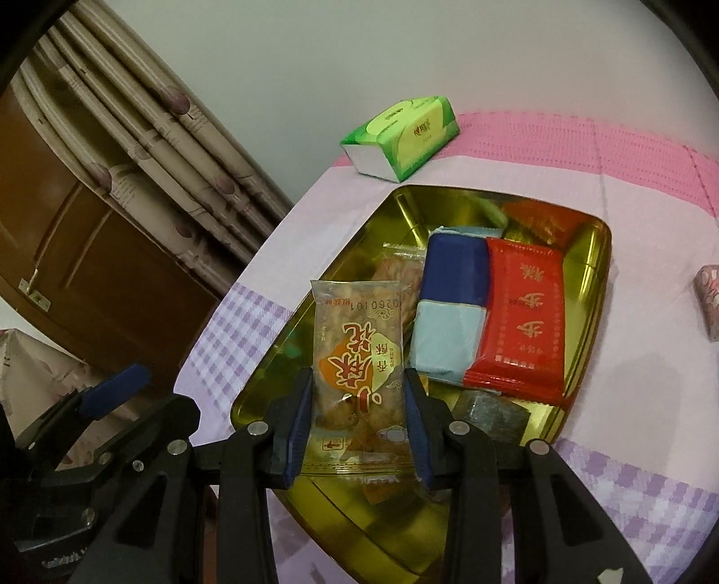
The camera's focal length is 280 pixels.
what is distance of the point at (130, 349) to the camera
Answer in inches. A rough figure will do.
About 31in from the camera.

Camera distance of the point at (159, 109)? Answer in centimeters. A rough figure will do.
It's roughly 52cm from the lens.

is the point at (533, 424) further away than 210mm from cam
no

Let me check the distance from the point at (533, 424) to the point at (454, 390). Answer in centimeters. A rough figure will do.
I get 5cm.

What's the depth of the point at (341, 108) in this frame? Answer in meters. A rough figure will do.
Estimated at 0.46m.

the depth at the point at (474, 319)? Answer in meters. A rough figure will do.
About 0.16m from the camera.

